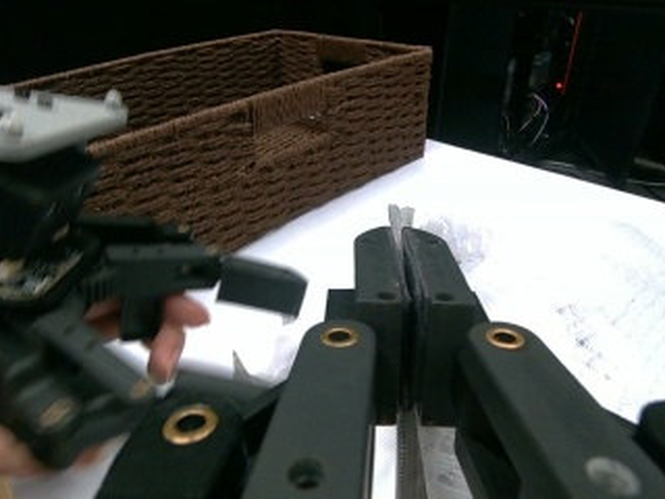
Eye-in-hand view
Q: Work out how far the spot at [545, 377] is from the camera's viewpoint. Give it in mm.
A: Roughly 61 millimeters.
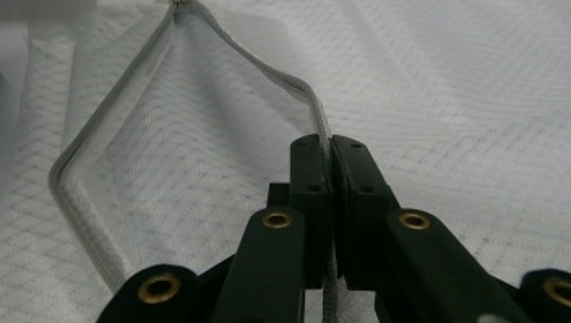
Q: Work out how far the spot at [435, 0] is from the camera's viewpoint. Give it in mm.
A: Roughly 220 millimeters.
